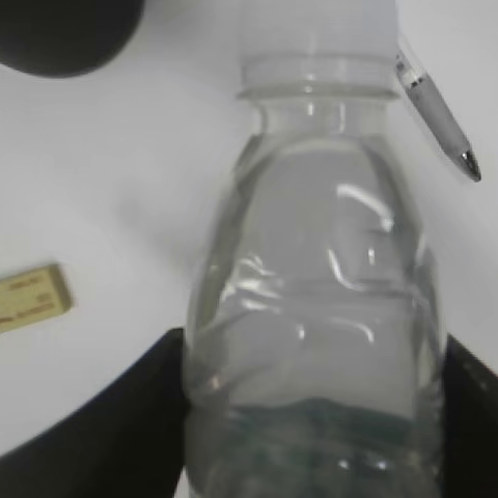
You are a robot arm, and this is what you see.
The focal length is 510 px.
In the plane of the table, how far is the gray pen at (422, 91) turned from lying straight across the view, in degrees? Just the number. 54
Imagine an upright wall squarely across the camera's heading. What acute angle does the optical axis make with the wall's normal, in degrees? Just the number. 79
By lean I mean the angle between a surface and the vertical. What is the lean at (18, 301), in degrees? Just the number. 89
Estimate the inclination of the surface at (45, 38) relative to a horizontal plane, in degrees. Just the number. 89
